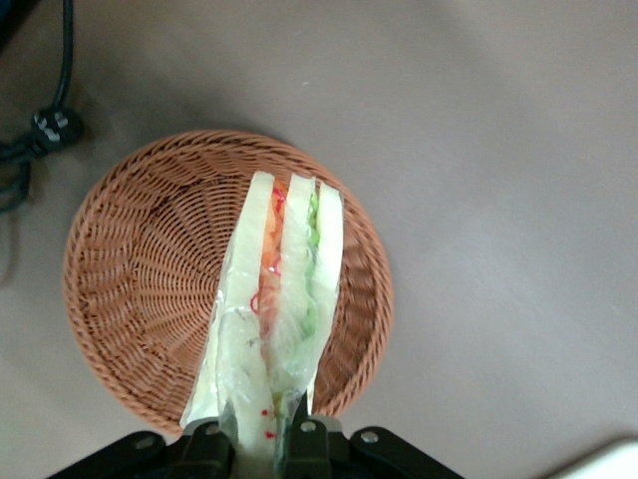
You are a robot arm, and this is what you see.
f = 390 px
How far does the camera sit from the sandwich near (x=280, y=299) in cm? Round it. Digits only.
13

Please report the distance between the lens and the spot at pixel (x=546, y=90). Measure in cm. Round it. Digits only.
34

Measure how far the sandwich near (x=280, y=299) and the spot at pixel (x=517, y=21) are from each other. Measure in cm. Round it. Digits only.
34

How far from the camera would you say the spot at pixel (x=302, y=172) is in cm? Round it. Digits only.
31

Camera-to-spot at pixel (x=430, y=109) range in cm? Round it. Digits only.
35

